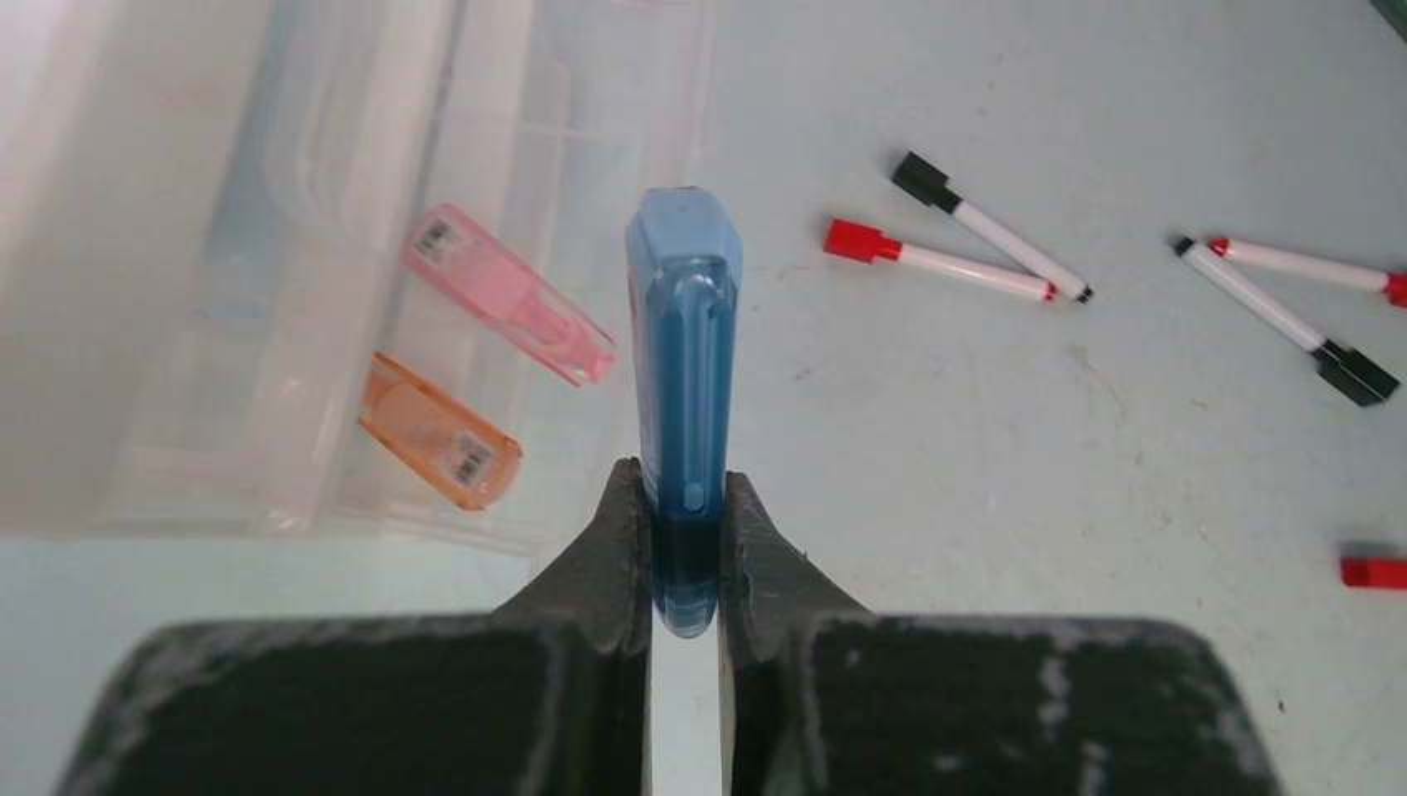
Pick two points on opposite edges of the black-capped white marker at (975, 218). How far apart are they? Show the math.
Actual size ~ 10.4 cm
Edge pixels: (899, 165), (1090, 297)
Apparent size = sqrt((1090 - 899)**2 + (297 - 165)**2) = 232 px
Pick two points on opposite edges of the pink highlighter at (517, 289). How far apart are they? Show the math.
Actual size ~ 2.4 cm
Edge pixels: (489, 324), (533, 270)
Apparent size = sqrt((533 - 489)**2 + (324 - 270)**2) = 70 px
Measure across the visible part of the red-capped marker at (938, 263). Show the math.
Actual size ~ 10.5 cm
Edge pixels: (828, 234), (1055, 295)
Apparent size = sqrt((1055 - 828)**2 + (295 - 234)**2) = 235 px
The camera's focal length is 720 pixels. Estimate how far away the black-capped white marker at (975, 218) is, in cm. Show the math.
Depth = focal length * actual size / apparent size = 720 * 10.4 / 232 = 32.3 cm
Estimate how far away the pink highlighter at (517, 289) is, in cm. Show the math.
Depth = focal length * actual size / apparent size = 720 * 2.4 / 70 = 24.7 cm
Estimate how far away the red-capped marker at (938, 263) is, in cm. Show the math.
Depth = focal length * actual size / apparent size = 720 * 10.5 / 235 = 32.2 cm
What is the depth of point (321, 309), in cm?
18.1
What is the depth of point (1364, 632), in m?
0.29
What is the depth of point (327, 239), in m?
0.18
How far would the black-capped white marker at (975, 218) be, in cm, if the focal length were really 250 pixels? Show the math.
Depth = focal length * actual size / apparent size = 250 * 10.4 / 232 = 11.2 cm
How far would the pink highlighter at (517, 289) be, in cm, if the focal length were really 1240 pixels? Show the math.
Depth = focal length * actual size / apparent size = 1240 * 2.4 / 70 = 42.5 cm
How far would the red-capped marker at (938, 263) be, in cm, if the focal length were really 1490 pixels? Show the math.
Depth = focal length * actual size / apparent size = 1490 * 10.5 / 235 = 66.6 cm
